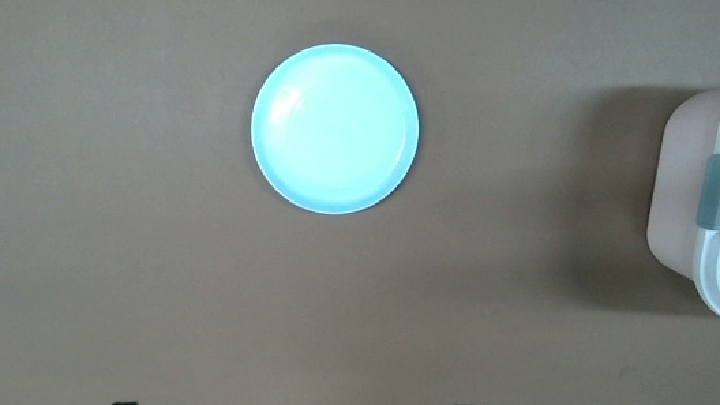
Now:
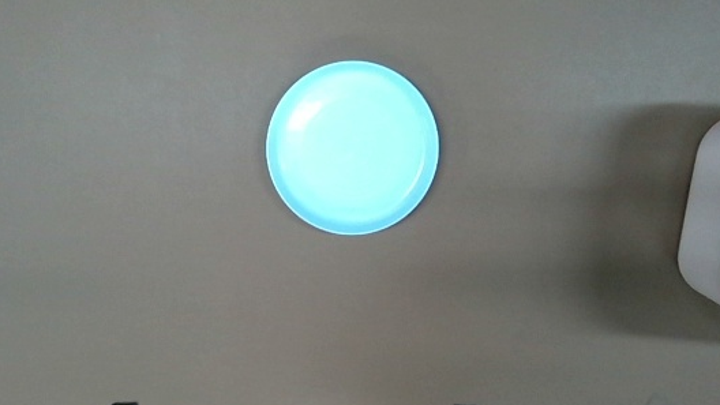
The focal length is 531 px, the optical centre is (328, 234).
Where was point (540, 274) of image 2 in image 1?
[517, 251]
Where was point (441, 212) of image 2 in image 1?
[421, 191]
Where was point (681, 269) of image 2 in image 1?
[649, 242]
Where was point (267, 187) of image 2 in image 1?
[253, 169]
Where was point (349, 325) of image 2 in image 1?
[334, 303]
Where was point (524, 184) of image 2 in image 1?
[501, 164]
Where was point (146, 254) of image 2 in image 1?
[133, 236]
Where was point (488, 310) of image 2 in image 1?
[468, 286]
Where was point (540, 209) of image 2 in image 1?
[517, 188]
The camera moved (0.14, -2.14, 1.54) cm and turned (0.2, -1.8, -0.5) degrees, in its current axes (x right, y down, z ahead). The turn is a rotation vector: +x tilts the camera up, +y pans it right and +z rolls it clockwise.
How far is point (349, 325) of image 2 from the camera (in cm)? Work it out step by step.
Match in image 1: (334, 303)
Lens distortion: small
With the camera's turn undone = (334, 303) rotated by (-0.2, 1.8, 0.5) degrees = (350, 305)
Disparity in y = 305 − 325 = -20 px
Pixels from centre = 305 − 234 = 71 px
Depth = (focal length × move down − pixels from centre × move ahead) / disparity = (531 × (-2.14) − 71 × 1.54) / (-20) = (-1136.34 − 109.34) / (-20) = -1245.68 / (-20) = 62.3 cm
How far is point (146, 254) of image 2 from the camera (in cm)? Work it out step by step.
Match in image 1: (133, 236)
Lens distortion: small
With the camera's turn undone = (133, 236) rotated by (-0.2, 1.8, 0.5) degrees = (152, 236)
Disparity in y = 236 − 254 = -18 px
Pixels from centre = 236 − 234 = 2 px
Depth = (focal length × move down − pixels from centre × move ahead) / disparity = (531 × (-2.14) − 2 × 1.54) / (-18) = (-1136.34 − 3.08) / (-18) = -1139.42 / (-18) = 63.3 cm
